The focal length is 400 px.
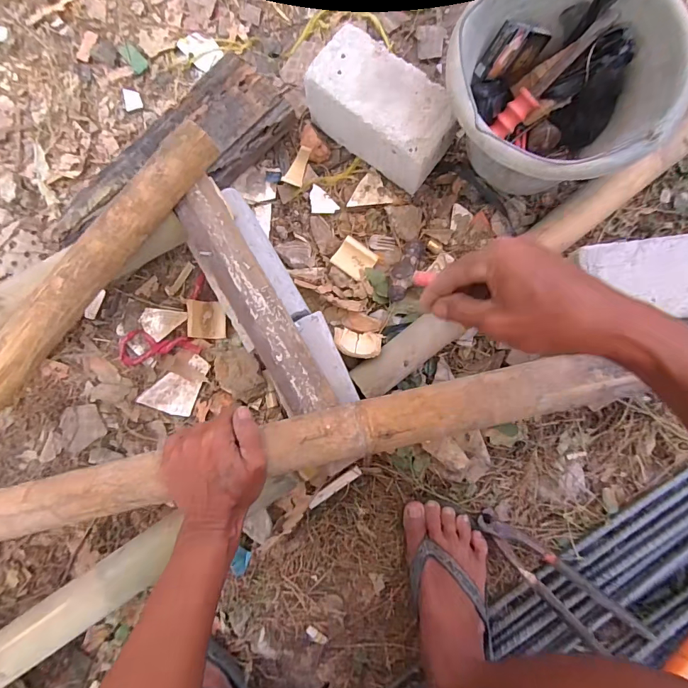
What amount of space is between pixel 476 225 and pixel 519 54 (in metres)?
0.212

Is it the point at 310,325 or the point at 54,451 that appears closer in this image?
the point at 310,325

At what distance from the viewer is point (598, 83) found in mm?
487

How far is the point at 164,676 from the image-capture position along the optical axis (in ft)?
0.961

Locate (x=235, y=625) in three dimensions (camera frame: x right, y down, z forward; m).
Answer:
(-0.151, 0.390, 0.555)

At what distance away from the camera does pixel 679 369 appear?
23.7cm

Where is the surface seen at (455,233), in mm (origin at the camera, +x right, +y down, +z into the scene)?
(167, -166, 601)

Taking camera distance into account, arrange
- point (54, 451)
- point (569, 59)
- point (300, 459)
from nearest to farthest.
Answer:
point (300, 459) < point (569, 59) < point (54, 451)

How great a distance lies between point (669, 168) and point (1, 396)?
907mm

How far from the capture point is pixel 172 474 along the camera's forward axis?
1.380 ft

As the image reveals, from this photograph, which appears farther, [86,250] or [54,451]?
[54,451]

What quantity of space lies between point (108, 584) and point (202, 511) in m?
0.198

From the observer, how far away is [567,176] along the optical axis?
1.423 ft

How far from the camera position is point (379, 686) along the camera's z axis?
21.36 inches

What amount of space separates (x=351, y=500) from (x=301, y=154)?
0.519 meters

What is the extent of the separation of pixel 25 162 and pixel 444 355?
2.385ft

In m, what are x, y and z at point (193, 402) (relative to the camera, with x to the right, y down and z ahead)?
(-0.227, 0.088, 0.602)

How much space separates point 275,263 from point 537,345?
0.369 meters

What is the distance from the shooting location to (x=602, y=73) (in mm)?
478

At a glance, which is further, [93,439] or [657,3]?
[93,439]

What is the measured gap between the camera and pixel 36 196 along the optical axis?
64.0cm

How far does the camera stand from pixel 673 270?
1.552 feet

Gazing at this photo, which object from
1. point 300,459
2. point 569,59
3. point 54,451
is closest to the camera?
point 300,459
